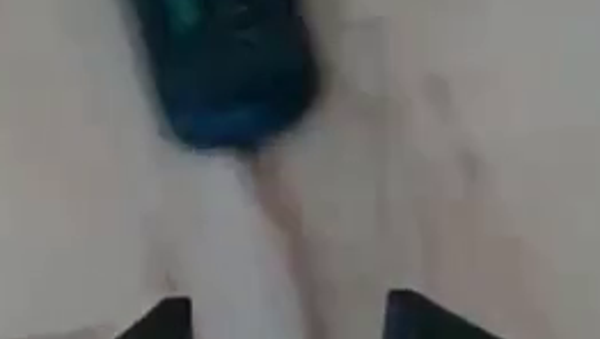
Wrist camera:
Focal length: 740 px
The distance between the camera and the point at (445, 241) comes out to 175 millimetres.
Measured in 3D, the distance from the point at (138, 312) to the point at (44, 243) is 32 millimetres.
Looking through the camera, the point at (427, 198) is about 176 millimetres away.
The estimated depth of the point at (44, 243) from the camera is 191 millimetres.
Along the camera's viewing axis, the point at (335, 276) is 178 millimetres out.
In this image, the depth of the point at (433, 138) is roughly 177 millimetres.
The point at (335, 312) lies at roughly 178 millimetres from the camera.
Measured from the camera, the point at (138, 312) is 186 millimetres away.
